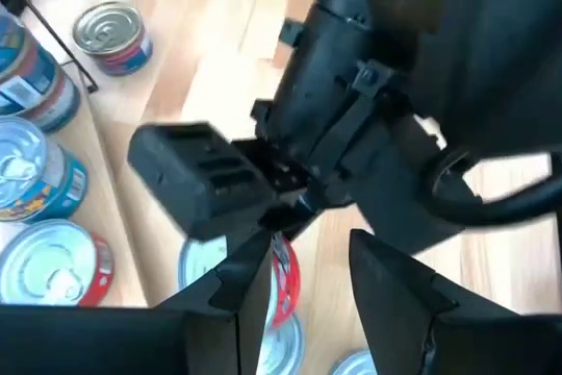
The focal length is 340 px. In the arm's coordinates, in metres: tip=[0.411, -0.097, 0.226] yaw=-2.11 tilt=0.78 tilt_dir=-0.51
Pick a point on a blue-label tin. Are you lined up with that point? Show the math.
Blue-label tin: pixel (14, 178)
Spot straight below the gripper: (300, 298)
Gap right in the picture ~ -0.228 m
Gap up in the picture ~ 0.094 m
Picture right, in the arm's axes = (cos(yaw), sin(yaw)) = (cos(-2.11), sin(-2.11)) = (-0.513, -0.858)
Picture up, in the arm's axes = (-sin(yaw), cos(yaw)) = (0.858, -0.513)
Move = gap right * picture right + gap up * picture up = -0.228 * (-0.513, -0.858) + 0.094 * (0.858, -0.513) = (0.198, 0.147) m
New position = tip + move = (0.411, -0.097) + (0.198, 0.147) = (0.609, 0.050) m
Length of the move = sqrt(0.198**2 + 0.147**2) = 0.247 m
Lined up (within 0.02 m)? 0.247 >= 0.02, so no
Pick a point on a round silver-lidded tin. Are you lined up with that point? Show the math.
Round silver-lidded tin: pixel (52, 270)
Spot straight below the gripper: (300, 298)
Gap right in the picture ~ -0.201 m
Gap up in the picture ~ 0.028 m
Picture right, in the arm's axes = (cos(yaw), sin(yaw)) = (cos(-2.11), sin(-2.11)) = (-0.513, -0.858)
Picture up, in the arm's axes = (-sin(yaw), cos(yaw)) = (0.858, -0.513)
Move = gap right * picture right + gap up * picture up = -0.201 * (-0.513, -0.858) + 0.028 * (0.858, -0.513) = (0.127, 0.158) m
New position = tip + move = (0.411, -0.097) + (0.127, 0.158) = (0.538, 0.061) m
Length of the move = sqrt(0.127**2 + 0.158**2) = 0.203 m
Lined up (within 0.02 m)? 0.203 >= 0.02, so no
